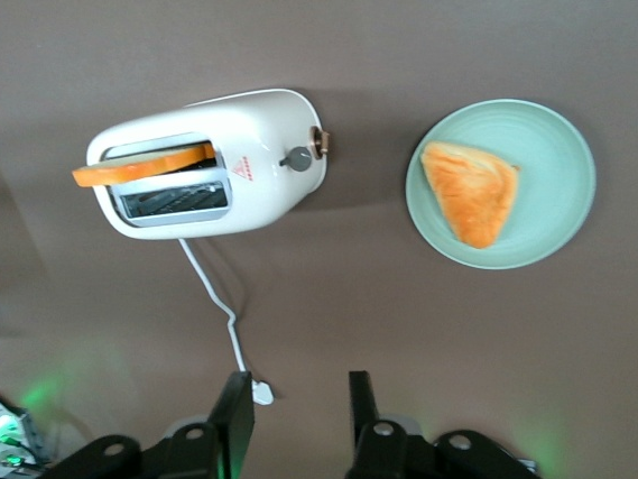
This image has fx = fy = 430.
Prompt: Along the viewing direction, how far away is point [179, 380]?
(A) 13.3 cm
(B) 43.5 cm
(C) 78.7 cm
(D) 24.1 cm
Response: C

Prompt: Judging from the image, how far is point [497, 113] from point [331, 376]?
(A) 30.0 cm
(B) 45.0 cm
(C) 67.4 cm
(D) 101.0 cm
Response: B

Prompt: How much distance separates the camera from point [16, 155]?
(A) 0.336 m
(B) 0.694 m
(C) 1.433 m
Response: B

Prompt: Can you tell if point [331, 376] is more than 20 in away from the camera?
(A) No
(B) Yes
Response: B

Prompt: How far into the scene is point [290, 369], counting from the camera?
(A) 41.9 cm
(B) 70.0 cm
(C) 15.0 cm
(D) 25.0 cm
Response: B

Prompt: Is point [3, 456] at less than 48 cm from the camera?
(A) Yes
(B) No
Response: B

